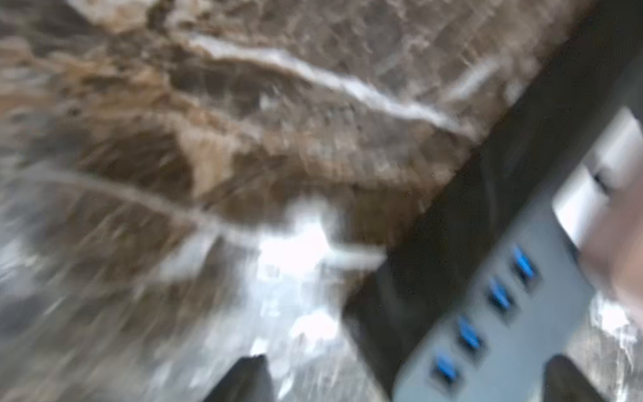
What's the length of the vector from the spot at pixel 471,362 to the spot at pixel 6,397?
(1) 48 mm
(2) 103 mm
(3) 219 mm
(2) 103 mm
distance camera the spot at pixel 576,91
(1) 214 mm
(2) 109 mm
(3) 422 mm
(2) 109 mm
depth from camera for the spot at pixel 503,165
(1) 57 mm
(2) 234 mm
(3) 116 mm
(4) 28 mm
(3) 116 mm
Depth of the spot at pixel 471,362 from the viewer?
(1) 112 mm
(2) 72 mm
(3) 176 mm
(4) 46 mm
(1) 112 mm
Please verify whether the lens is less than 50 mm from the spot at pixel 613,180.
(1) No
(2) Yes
(1) No
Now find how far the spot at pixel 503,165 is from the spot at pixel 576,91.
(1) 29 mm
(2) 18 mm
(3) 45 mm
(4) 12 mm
(1) 29 mm
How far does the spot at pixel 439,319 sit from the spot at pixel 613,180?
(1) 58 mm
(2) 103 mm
(1) 58 mm
